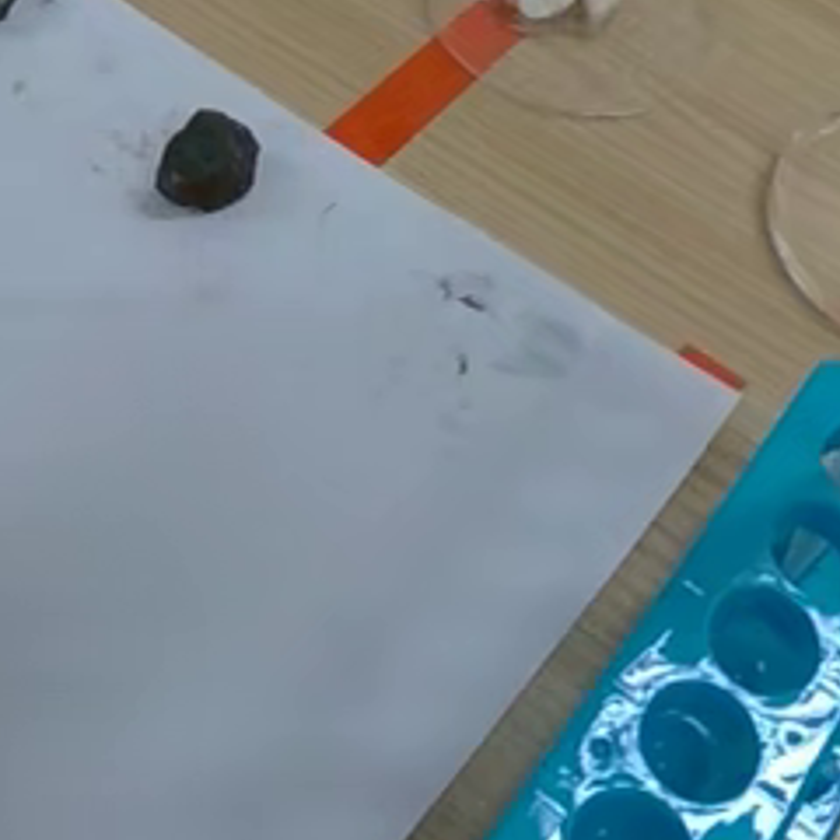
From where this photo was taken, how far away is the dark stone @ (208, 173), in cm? 35.3 centimetres from the camera.
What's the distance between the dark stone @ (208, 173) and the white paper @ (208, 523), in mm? It's about 94 millimetres.
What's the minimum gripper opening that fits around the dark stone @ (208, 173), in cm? Roughly 2.4 centimetres.
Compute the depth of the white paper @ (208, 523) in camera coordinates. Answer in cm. Estimated at 30.9 centimetres.
